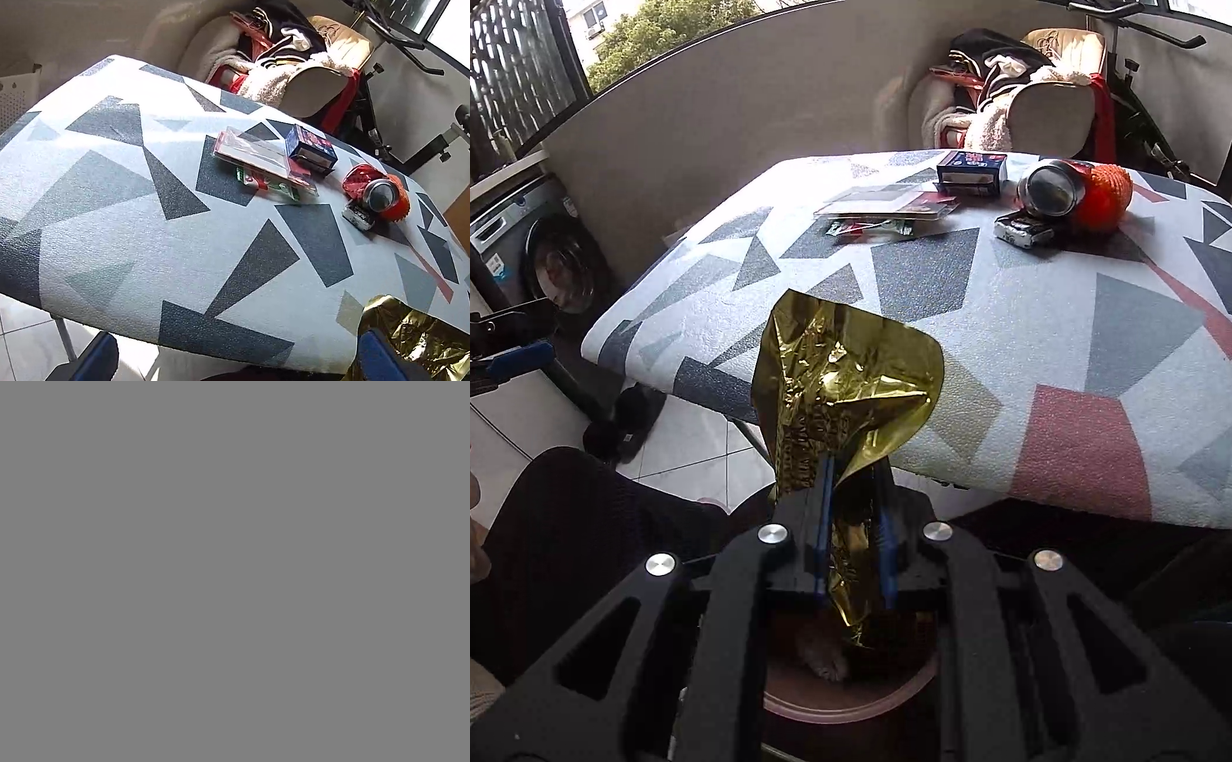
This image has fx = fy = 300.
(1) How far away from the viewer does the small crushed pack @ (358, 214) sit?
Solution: 16.8 inches.
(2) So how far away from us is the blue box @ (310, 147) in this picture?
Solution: 19.4 inches.
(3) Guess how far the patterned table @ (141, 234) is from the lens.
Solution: 10.5 inches.
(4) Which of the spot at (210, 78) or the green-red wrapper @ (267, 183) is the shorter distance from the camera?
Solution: The green-red wrapper @ (267, 183).
